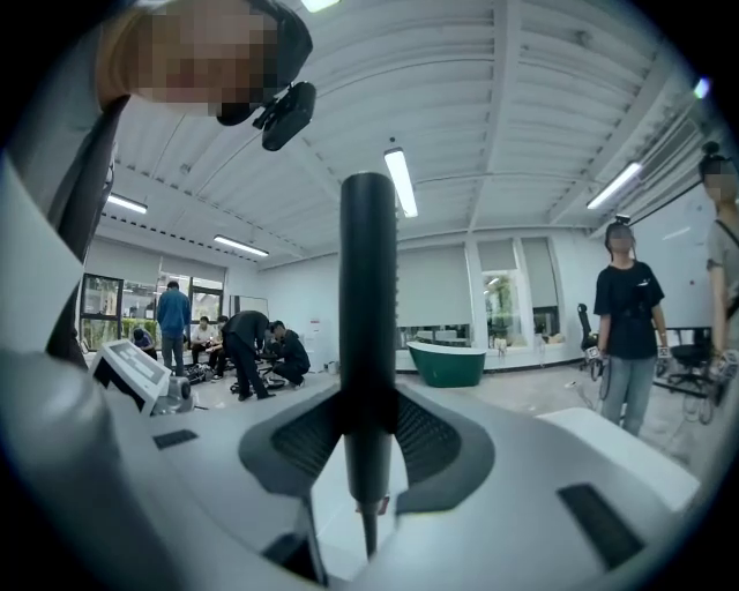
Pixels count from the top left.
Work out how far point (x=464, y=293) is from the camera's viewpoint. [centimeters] 309.9 centimeters
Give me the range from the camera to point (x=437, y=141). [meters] 1.381 meters
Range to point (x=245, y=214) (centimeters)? 228.8 centimeters
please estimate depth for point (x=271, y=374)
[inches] 103.8 inches
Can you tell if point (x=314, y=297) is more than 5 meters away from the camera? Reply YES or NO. NO
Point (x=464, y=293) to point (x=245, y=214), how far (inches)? 162.1 inches
